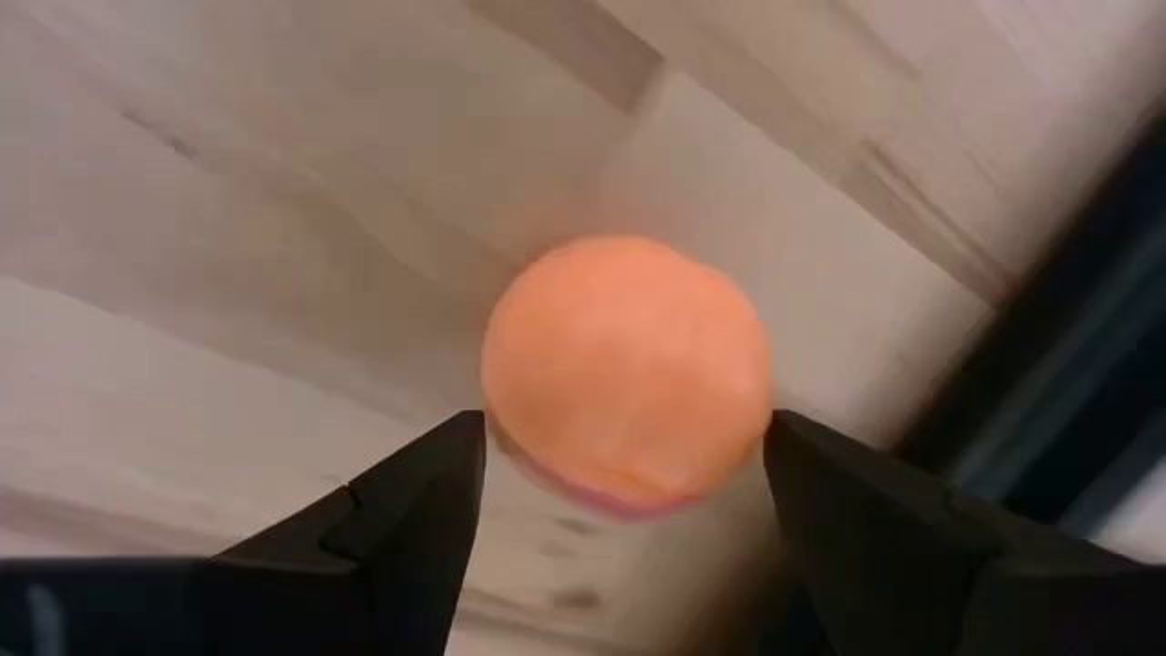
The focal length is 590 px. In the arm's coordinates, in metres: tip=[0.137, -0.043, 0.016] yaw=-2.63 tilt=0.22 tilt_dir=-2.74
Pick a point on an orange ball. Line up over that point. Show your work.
Orange ball: pixel (629, 370)
Where the gripper would land: (636, 434)
Offset right in the image: about -0.008 m
Offset up in the image: about 0.023 m
Image right, in the arm's axes = (cos(yaw), sin(yaw)) = (cos(-2.63), sin(-2.63)) = (-0.872, -0.490)
Image up, in the arm's axes = (-sin(yaw), cos(yaw)) = (0.490, -0.872)
Move = offset right * image right + offset up * image up = -0.008 * (-0.872, -0.490) + 0.023 * (0.490, -0.872) = (0.018, -0.016) m
Target = tip + move = (0.137, -0.043) + (0.018, -0.016) = (0.155, -0.059) m
Distance to move = sqrt(0.018^2 + (-0.016)^2) = 0.024 m
Already lined up (within 0.02 m)? 0.024 >= 0.02, so no
